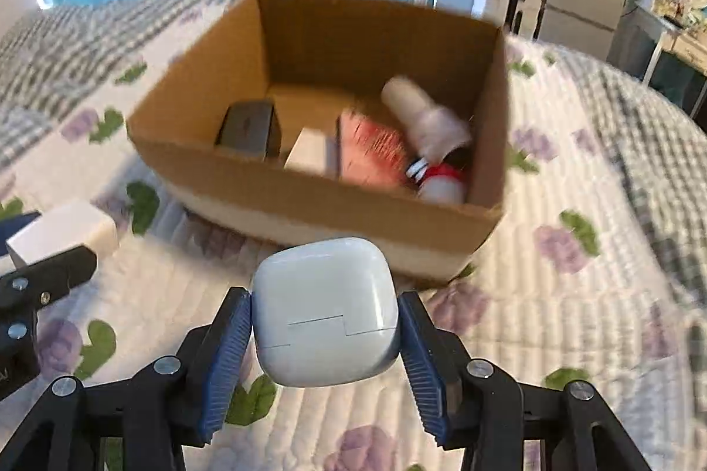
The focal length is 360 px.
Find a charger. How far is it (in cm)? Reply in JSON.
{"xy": [60, 234], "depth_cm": 12.8}
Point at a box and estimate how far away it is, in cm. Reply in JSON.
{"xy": [324, 209], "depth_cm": 18.4}
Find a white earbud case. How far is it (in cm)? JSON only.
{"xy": [324, 313], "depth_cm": 10.0}
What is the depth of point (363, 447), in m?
0.17
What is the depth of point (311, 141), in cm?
27.3
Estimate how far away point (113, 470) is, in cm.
13.9
